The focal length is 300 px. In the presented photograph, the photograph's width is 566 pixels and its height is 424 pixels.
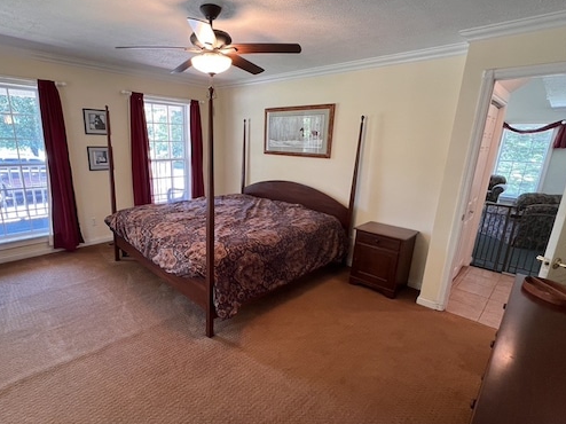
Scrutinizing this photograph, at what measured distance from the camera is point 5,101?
10.4 feet

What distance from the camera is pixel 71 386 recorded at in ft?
5.74

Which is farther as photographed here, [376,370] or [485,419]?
[376,370]

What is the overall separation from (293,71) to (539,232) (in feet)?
13.9

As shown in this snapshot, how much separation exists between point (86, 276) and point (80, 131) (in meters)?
1.92

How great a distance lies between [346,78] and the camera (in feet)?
12.3

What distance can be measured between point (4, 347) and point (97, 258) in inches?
67.6

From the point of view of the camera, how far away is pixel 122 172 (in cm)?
422

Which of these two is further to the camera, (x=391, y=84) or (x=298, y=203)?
(x=298, y=203)

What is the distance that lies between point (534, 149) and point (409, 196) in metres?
6.70

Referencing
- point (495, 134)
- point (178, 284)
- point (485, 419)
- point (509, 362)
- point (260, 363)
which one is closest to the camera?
point (485, 419)

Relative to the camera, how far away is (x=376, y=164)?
364 cm

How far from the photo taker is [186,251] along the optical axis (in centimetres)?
245

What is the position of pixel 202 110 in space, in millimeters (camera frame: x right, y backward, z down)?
(-1377, -5011, -1686)

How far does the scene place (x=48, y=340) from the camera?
211cm

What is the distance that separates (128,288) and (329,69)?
339cm

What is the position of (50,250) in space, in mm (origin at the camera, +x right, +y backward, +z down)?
(-3040, -3646, 503)

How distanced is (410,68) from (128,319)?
3.62 m

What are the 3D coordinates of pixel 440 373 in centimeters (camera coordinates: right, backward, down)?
(108, -221, 112)

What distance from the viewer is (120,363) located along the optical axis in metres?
1.98

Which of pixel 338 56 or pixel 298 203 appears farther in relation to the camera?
pixel 298 203

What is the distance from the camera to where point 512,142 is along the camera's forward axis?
8.35 meters

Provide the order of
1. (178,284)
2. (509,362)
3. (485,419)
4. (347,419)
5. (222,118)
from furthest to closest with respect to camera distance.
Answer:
(222,118) > (178,284) > (347,419) > (509,362) > (485,419)
